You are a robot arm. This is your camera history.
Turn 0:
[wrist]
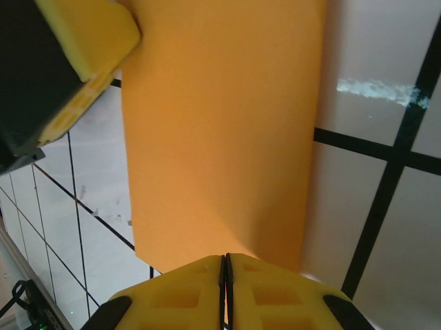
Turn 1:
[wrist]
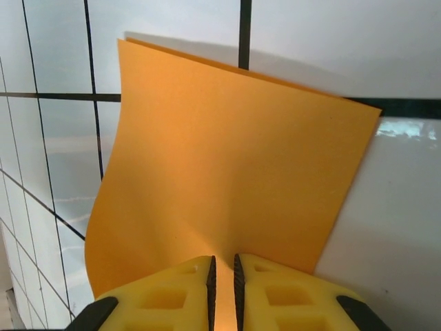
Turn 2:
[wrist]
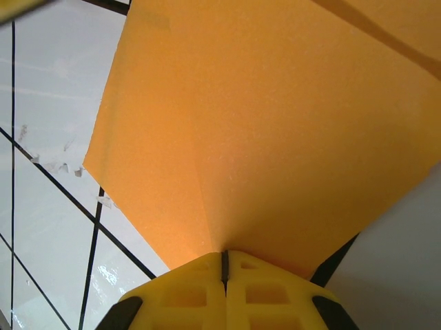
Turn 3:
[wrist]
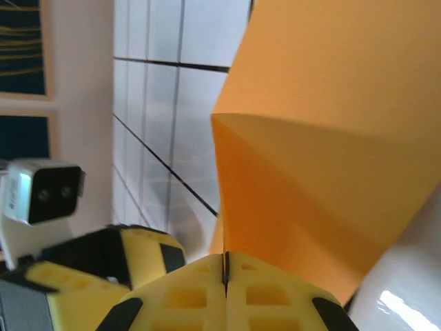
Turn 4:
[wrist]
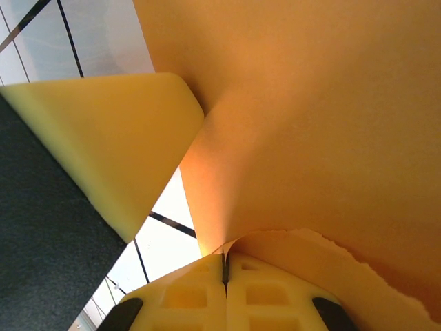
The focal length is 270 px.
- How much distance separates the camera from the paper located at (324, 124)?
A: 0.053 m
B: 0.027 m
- A
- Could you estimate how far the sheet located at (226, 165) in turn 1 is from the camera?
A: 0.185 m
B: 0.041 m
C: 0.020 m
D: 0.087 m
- D
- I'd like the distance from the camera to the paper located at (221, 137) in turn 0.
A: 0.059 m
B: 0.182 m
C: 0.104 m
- C
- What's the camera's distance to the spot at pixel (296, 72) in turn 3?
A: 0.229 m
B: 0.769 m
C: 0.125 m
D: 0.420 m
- C
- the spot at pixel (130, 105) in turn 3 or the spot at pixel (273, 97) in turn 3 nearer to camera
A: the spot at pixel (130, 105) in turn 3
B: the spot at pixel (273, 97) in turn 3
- B
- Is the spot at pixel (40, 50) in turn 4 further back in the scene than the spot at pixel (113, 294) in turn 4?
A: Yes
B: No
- B
